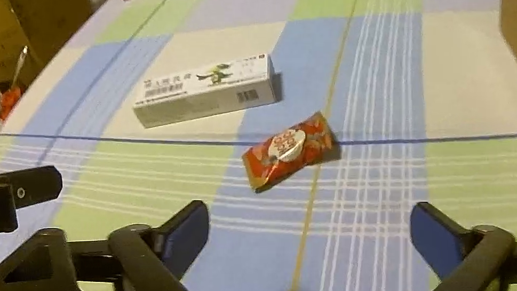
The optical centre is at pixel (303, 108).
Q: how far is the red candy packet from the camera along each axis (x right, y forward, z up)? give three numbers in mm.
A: (-22, 277, -32)
